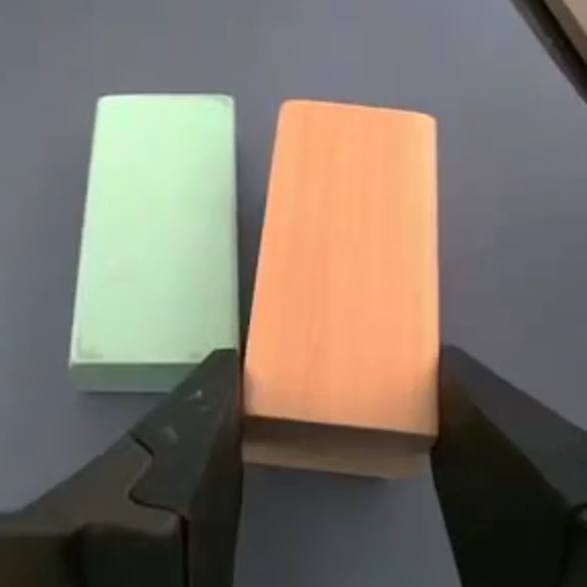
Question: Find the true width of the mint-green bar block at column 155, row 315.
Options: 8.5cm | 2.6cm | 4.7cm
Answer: 2.6cm

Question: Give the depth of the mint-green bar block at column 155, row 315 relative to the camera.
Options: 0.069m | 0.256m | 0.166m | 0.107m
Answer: 0.107m

